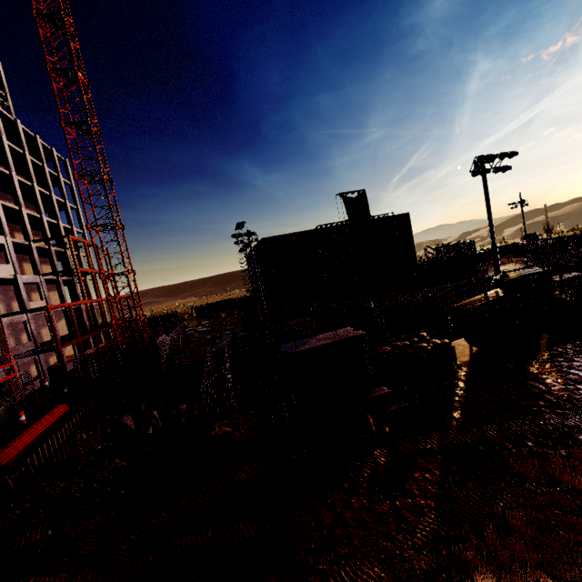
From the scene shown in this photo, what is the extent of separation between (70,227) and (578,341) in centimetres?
5848

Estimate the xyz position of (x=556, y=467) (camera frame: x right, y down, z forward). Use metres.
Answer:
(7.19, 4.78, 7.87)

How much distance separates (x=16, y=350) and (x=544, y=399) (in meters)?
39.7

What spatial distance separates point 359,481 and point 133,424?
20891 mm

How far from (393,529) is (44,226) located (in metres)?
47.5

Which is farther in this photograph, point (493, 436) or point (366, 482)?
point (493, 436)

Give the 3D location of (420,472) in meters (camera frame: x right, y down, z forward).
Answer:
(3.97, 5.55, 8.91)

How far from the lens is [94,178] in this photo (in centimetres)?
3003

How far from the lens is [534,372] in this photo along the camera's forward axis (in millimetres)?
13344

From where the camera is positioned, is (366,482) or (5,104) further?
(5,104)

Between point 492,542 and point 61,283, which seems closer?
point 492,542

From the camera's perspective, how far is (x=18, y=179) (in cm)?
3453

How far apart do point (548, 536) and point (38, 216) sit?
50595 millimetres

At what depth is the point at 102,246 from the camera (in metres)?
29.2

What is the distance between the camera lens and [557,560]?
5.90 metres

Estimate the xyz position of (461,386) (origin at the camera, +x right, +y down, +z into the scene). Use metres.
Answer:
(7.79, 4.38, 13.30)

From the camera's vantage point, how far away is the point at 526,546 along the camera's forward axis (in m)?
6.31

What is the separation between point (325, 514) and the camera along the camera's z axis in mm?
8117

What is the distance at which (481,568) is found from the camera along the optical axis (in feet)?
19.2

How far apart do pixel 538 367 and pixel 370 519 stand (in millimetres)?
11528

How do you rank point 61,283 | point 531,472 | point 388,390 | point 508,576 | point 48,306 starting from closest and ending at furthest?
point 508,576
point 531,472
point 388,390
point 48,306
point 61,283

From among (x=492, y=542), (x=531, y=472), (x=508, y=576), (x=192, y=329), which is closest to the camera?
(x=508, y=576)

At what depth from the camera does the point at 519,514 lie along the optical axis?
7.02m
